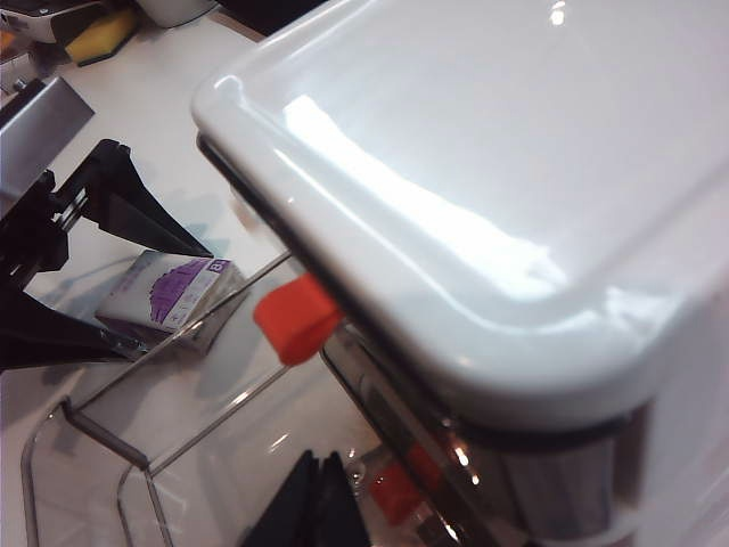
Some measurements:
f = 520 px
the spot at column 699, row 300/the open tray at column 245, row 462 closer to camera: The spot at column 699, row 300.
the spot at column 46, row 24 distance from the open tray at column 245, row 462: 82.7 centimetres.
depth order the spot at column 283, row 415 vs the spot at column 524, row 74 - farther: The spot at column 283, row 415.
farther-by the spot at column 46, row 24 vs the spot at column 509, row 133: 69.4 centimetres.
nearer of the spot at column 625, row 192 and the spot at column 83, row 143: The spot at column 625, row 192.
